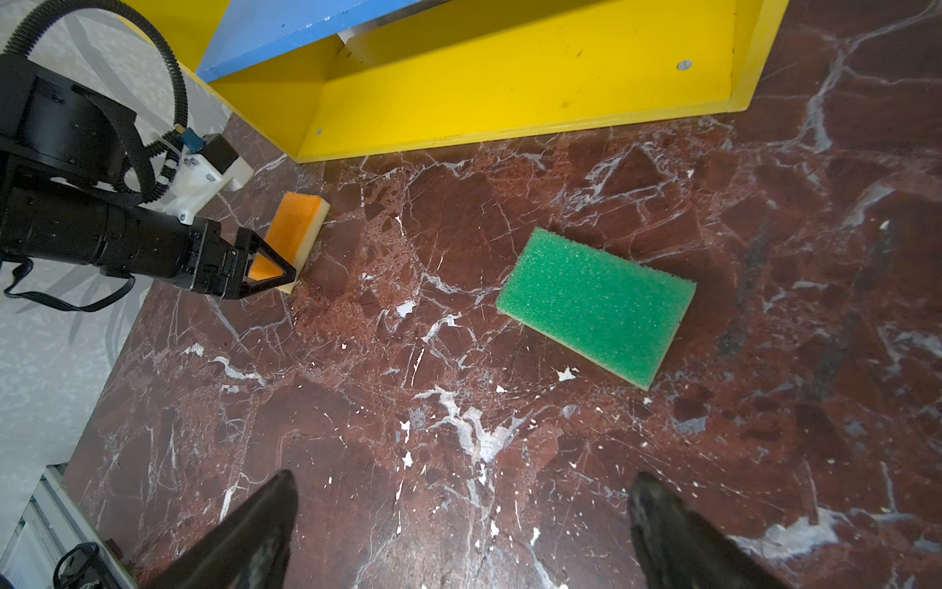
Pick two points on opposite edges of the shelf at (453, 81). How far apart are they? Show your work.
Physical size ≈ 51.5 cm
Endpoints: (200, 81), (758, 81)
Size in pixels = 758 − 200 = 558 px
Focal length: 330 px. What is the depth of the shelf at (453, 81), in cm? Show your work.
Depth = focal length × physical size / size in pixels = 330 × 51.5 / 558 = 30.5 cm
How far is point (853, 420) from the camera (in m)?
0.172
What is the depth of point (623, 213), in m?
0.258
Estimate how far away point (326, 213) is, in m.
0.419
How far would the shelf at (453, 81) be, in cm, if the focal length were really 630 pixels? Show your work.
Depth = focal length × physical size / size in pixels = 630 × 51.5 / 558 = 58.1 cm
